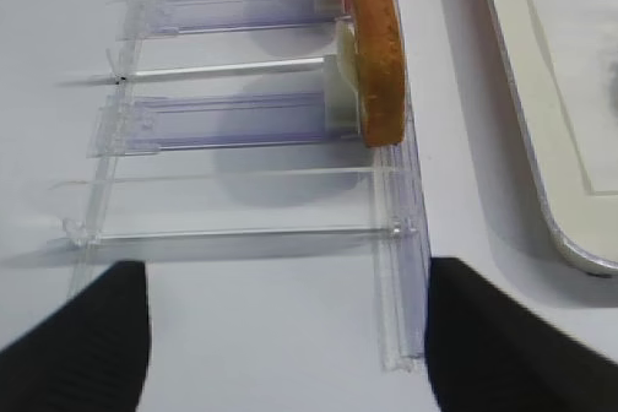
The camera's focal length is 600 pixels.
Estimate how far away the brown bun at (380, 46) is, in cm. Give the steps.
Physical span ≈ 1.9 cm
Edges: (358, 49), (401, 44)
Apparent span = √((401 − 358)² + (49 − 44)²) = 43 px
Depth = focal length × physical span / apparent span = 600 × 1.9 / 43 = 26.5 cm
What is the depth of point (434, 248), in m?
0.302
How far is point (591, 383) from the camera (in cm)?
7.3
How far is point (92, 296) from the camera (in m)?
0.100
